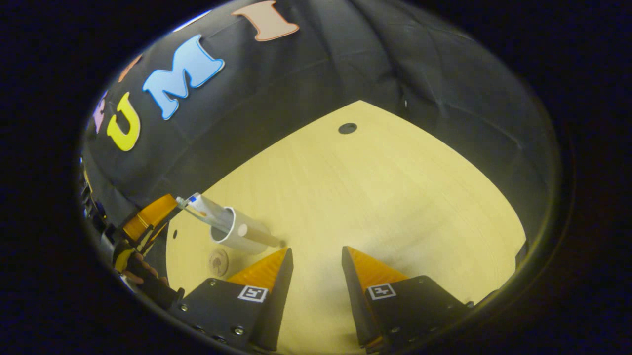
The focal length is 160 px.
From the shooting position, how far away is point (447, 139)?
41.5cm

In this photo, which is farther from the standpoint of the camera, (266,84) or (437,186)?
(266,84)

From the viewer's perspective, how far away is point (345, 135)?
0.42 meters

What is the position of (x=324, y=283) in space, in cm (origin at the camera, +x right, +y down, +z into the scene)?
(1.2, 18.2, 20.1)

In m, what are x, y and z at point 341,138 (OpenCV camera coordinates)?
(0.068, -0.135, 0.423)

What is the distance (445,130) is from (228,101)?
2.579 ft

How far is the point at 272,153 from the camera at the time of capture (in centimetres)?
53.0

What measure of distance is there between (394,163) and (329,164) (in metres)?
0.15

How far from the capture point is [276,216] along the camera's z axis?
33.7 cm

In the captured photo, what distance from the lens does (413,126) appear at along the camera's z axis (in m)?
0.34

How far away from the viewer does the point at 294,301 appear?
19.3 centimetres

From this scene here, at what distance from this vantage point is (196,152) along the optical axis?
20.32 inches

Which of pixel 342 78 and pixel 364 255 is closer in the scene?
pixel 364 255

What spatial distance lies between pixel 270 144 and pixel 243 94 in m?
0.26

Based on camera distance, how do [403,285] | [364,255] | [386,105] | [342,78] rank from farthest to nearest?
[386,105] > [342,78] > [364,255] > [403,285]

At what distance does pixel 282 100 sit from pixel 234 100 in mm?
180

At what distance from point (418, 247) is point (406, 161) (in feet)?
0.64

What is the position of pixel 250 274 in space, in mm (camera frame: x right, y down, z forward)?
(-48, 76, 89)

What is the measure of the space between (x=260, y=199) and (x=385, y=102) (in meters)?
0.68

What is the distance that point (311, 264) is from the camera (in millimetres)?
233

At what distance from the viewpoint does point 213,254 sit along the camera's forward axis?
324 millimetres

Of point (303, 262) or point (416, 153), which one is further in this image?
point (416, 153)

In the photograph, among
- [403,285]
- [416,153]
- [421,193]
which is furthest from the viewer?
[416,153]
